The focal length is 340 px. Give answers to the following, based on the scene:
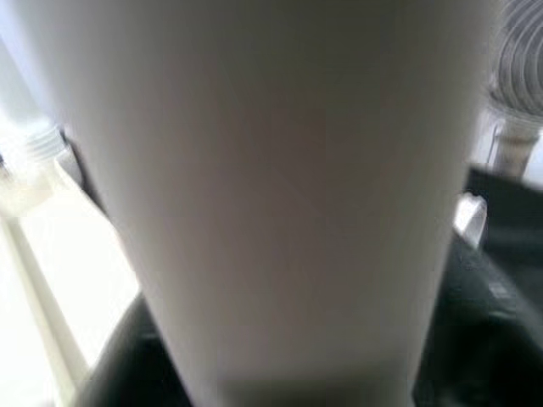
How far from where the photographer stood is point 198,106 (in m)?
0.04

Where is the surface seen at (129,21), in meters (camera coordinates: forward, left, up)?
(0.041, 0.017, 0.021)

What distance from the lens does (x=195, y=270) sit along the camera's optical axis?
5.5cm

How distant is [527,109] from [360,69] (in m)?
0.38

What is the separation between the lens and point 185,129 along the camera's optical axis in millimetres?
45

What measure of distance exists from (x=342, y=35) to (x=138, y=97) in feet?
0.09

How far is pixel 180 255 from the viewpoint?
0.06 meters

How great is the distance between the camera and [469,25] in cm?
4.4

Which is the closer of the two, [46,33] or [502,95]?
[46,33]

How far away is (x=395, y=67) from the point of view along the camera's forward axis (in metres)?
0.04

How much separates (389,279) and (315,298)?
1.2 cm

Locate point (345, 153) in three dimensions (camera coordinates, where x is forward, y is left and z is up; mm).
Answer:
(45, -10, 6)

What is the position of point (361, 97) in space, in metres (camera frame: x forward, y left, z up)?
(0.043, -0.011, 0.013)

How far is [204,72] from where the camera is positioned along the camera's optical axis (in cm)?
4.2

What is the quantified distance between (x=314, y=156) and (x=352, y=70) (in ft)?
0.04

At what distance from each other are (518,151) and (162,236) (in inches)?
16.52

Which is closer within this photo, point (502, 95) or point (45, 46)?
point (45, 46)

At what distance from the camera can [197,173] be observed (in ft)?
0.15

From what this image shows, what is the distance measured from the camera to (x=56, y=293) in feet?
0.78

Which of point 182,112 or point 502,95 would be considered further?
point 502,95

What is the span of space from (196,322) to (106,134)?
35 millimetres
